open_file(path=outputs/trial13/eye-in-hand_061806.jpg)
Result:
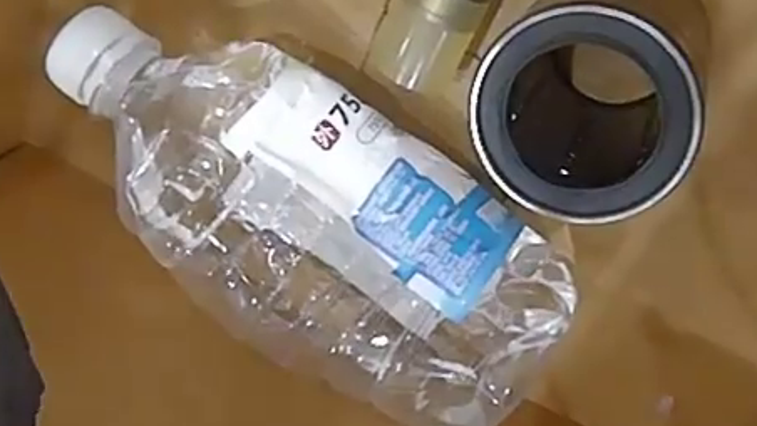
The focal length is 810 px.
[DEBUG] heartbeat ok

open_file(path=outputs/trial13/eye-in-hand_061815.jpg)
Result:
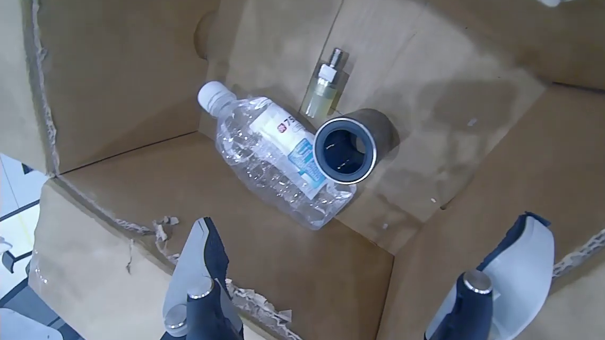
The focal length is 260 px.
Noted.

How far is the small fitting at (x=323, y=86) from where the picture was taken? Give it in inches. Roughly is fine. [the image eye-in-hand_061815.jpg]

Approximately 10 in

